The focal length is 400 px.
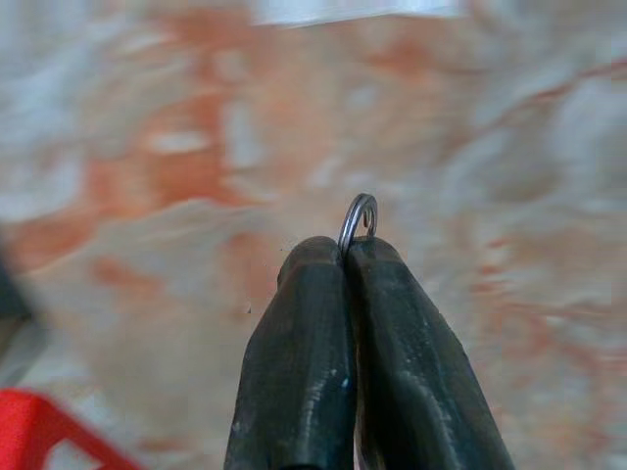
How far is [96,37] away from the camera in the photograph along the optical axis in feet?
0.572

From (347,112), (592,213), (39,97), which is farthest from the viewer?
(592,213)

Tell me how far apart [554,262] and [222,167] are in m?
0.280

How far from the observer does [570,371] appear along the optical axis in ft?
1.384

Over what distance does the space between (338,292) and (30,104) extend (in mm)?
186

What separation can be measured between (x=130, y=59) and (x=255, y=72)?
0.188 ft

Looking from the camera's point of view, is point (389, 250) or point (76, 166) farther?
point (76, 166)

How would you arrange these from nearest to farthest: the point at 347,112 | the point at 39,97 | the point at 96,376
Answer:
the point at 39,97 → the point at 347,112 → the point at 96,376

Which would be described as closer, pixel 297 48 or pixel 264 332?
pixel 264 332

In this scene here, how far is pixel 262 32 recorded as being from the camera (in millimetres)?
189

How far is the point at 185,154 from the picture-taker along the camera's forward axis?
0.676 feet

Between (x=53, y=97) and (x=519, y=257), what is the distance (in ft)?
1.052

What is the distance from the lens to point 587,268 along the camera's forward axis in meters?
0.340

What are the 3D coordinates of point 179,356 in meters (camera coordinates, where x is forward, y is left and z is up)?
(0.270, 0.089, -0.087)

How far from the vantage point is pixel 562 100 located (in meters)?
0.247

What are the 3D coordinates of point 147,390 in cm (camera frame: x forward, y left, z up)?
(27.8, 11.5, -11.3)

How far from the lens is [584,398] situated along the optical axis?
46.2 cm

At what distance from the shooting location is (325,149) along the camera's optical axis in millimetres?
225

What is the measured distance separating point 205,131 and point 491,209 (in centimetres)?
19.9

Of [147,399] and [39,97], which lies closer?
[39,97]

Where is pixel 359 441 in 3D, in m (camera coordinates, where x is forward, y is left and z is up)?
(0.064, -0.008, -0.035)

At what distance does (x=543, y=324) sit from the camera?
1.190 ft

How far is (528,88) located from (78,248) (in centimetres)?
27.7
